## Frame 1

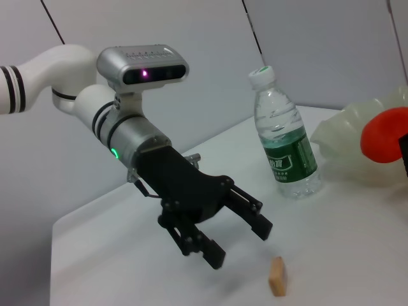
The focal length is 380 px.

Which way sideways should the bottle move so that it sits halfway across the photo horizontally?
Left.
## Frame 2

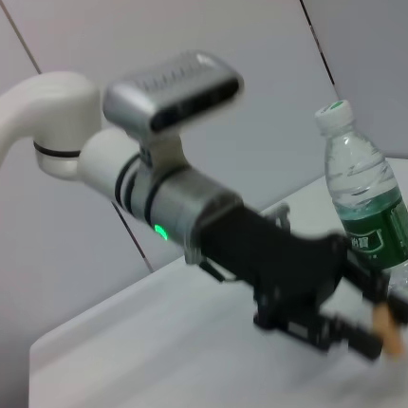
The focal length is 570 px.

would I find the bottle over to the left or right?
Right.
